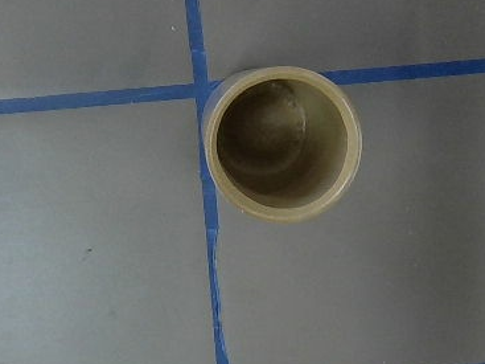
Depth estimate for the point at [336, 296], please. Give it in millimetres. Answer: 475 mm
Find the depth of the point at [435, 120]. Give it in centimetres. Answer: 45.7 cm
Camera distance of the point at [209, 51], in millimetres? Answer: 437 mm
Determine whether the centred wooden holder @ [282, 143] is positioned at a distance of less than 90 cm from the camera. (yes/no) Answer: Yes
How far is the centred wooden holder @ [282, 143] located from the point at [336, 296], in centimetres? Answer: 13.0 cm
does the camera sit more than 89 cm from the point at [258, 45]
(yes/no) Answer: No
